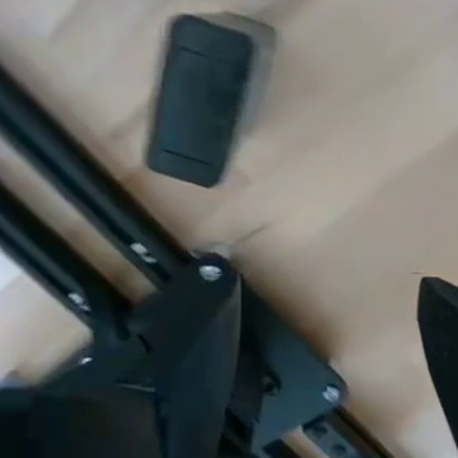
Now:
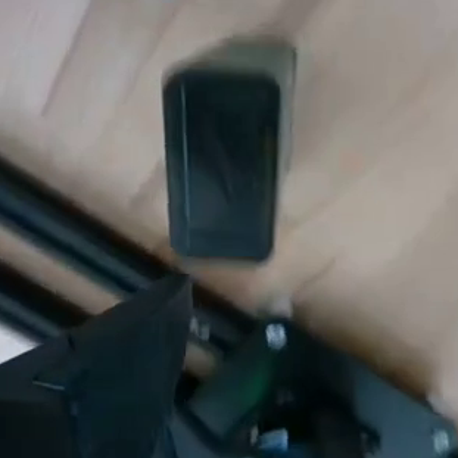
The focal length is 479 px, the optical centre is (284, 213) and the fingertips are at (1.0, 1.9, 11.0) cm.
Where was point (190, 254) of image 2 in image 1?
[156, 169]
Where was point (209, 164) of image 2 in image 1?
[187, 96]
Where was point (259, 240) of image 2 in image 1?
[213, 168]
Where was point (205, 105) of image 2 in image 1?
[197, 50]
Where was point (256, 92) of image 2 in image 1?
[239, 48]
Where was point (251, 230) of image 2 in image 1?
[209, 159]
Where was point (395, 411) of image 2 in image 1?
[298, 364]
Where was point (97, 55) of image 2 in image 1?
[111, 1]
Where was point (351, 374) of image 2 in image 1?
[268, 324]
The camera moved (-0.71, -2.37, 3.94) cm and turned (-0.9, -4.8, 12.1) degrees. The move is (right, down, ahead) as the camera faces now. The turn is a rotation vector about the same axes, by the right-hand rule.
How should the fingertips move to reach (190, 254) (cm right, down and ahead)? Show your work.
In image 1: (156, 169)
Lens distortion: small
Corrected for the turn = (156, 169) rotated by (0.9, 4.8, -12.1) degrees = (191, 186)
Shift in y = 186 - 254 = -68 px
Pixels from centre = 186 - 213 = -27 px
Depth = (focal length * move down - pixels from centre * move ahead) / shift = (479 * (-2.37) - (-27) * 3.94) / (-68) = (-1135.23 - (-106.38)) / (-68) = -1028.85 / (-68) = 15.1 cm
Right of the camera = (x - centre x) * depth / focal length = (190 - 284) * 15.1 / 479 = -3.0 cm
Down from the camera = (y - centre y) * depth / focal length = (254 - 213) * 15.1 / 479 = 1.3 cm
From the fingertips = (right, down, depth) - fingertips = (-3.0, 1.3, 15.1) - (1.0, 1.9, 11.0) = (-4.0, -0.6, 4.1) cm
Between the fingers? no
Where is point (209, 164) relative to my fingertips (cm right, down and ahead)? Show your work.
In image 1: (187, 96)
Lens distortion: small
Corrected for the turn = (187, 96) rotated by (0.9, 4.8, -12.1) degrees = (205, 108)
Shift in y = 108 - 164 = -56 px
Pixels from centre = 108 - 213 = -105 px
Depth = (focal length * move down - pixels from centre * move ahead) / shift = (479 * (-2.37) - (-105) * 3.94) / (-56) = (-1135.23 - (-413.7)) / (-56) = -721.53 / (-56) = 12.9 cm
Right of the camera = (x - centre x) * depth / focal length = (209 - 284) * 12.9 / 479 = -2.0 cm
Down from the camera = (y - centre y) * depth / focal length = (164 - 213) * 12.9 / 479 = -1.3 cm
From the fingertips = (right, down, depth) - fingertips = (-2.0, -1.3, 12.9) - (1.0, 1.9, 11.0) = (-3.0, -3.2, 1.9) cm
Between the fingers? no
